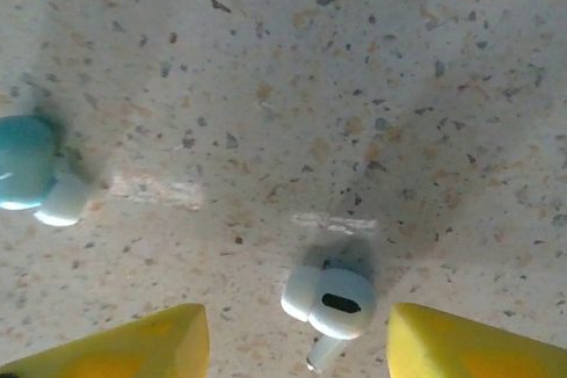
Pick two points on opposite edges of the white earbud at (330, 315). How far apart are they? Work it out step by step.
True size ≈ 2.0 cm
Edge pixels: (291, 274), (352, 339)
Size in the image = √((352 - 291)² + (339 - 274)²) = 89 px
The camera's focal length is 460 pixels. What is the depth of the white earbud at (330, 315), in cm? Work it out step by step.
Distance from the camera = focal length · true size / size in the image = 460 · 2.0 / 89 = 10.3 cm
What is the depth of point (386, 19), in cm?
8.7
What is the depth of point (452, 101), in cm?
9.2
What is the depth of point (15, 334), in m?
0.13
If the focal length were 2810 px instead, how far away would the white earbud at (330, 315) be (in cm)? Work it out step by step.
Distance from the camera = focal length · true size / size in the image = 2810 · 2.0 / 89 = 63.1 cm
